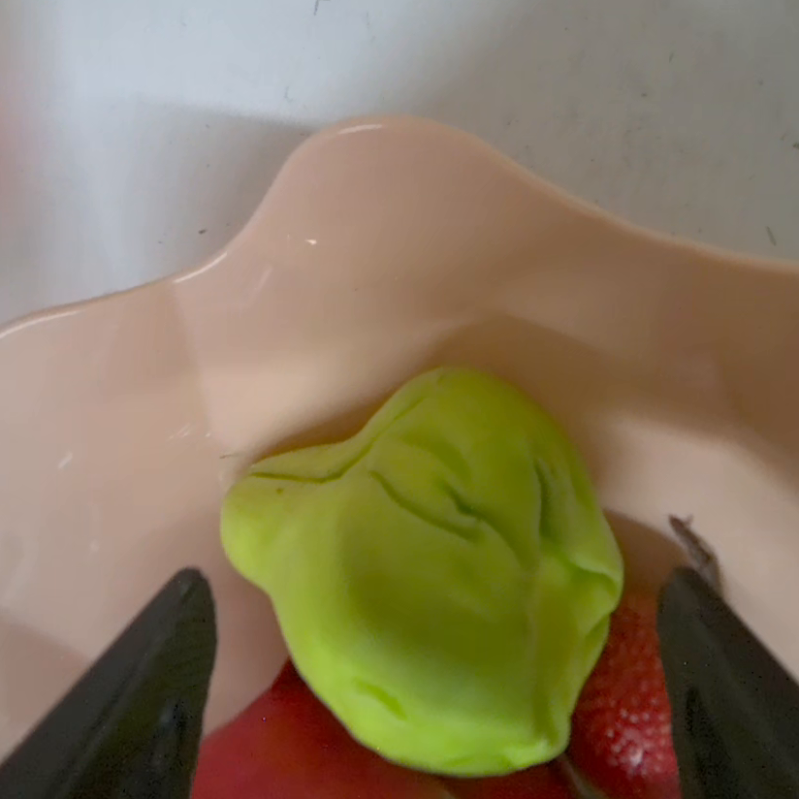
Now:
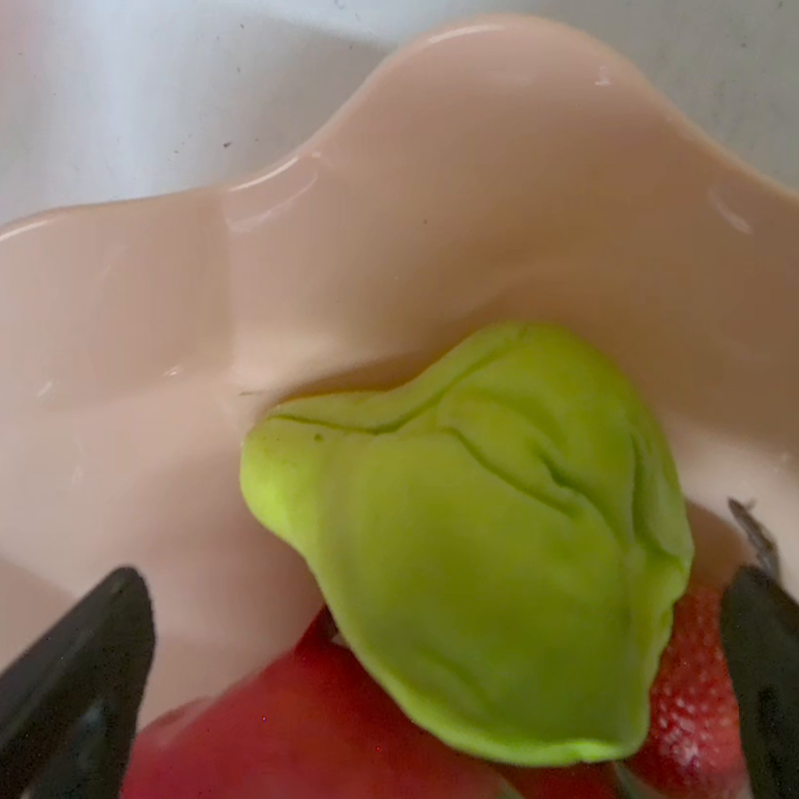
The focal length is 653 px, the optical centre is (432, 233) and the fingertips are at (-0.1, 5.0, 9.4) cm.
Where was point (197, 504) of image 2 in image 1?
[197, 557]
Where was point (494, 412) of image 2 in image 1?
[409, 454]
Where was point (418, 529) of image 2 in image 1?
[347, 566]
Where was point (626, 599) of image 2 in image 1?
[524, 611]
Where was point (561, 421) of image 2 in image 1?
[466, 456]
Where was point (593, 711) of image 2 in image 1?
[505, 720]
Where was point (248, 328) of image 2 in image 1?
[219, 397]
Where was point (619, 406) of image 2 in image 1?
[521, 437]
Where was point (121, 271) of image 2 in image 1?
[106, 358]
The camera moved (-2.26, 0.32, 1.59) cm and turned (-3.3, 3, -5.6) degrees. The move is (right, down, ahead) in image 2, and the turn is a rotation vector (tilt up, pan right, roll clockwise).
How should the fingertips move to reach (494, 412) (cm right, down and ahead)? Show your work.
Match in image 1: (409, 454)
Lens distortion: small
Corrected for the turn = (409, 454) rotated by (3.3, -3, 5.6) degrees = (356, 409)
Parallax in x = 356 - 494 = -138 px
Pixels from centre = 356 - 432 = -76 px
Depth = (focal length * move right - pixels from centre * move ahead) / parallax = (653 * (-2.26) - (-76) * 1.59) / (-138) = (-1475.78 - (-120.84)) / (-138) = -1354.94 / (-138) = 9.8 cm
Right of the camera: about 0.9 cm
Down from the camera: about 2.5 cm
Offset = (right, down, depth) - fingertips = (0.9, 2.5, 9.8) - (-0.1, 5.0, 9.4) = (1.0, -2.5, 0.4) cm
Between the fingers? no
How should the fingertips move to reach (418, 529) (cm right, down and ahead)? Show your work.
Match in image 1: (347, 566)
Lens distortion: small
Corrected for the turn = (347, 566) rotated by (3.3, -3, 5.6) degrees = (285, 512)
Parallax in x = 285 - 418 = -133 px
Pixels from centre = 285 - 432 = -147 px
Depth = (focal length * move right - pixels from centre * move ahead) / parallax = (653 * (-2.26) - (-147) * 1.59) / (-133) = (-1475.78 - (-233.73)) / (-133) = -1242.05 / (-133) = 9.3 cm
Right of the camera: about -0.2 cm
Down from the camera: about 4.0 cm
Offset = (right, down, depth) - fingertips = (-0.2, 4.0, 9.3) - (-0.1, 5.0, 9.4) = (-0.1, -1.0, -0.1) cm
Between the fingers? yes
